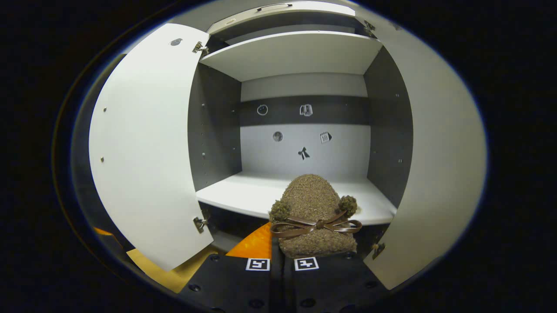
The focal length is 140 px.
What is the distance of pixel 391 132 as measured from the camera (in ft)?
0.82

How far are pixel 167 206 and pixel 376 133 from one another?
60.9 centimetres

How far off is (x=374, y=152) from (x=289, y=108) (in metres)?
0.34

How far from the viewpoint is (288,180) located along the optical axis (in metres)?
0.45

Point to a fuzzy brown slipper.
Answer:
(311, 208)

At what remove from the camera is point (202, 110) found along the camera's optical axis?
0.33 metres

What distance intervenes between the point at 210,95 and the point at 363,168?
0.59 metres

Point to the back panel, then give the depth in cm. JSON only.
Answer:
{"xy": [304, 143], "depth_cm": 48.6}

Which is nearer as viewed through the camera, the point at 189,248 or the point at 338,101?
the point at 189,248

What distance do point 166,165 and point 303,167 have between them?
17.05 inches

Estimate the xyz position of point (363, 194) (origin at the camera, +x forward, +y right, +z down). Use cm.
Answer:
(30.4, 21.9, 10.2)

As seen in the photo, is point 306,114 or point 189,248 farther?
point 306,114

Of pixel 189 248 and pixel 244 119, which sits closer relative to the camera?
pixel 189 248

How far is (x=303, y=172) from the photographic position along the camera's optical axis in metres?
0.51

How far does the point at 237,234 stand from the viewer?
39.0 centimetres

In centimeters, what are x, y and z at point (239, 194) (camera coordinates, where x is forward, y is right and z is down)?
(33.8, -10.2, 10.1)

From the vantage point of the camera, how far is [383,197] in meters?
0.27

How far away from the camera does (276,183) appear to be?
42.8 cm

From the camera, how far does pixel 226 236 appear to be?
37.3 cm
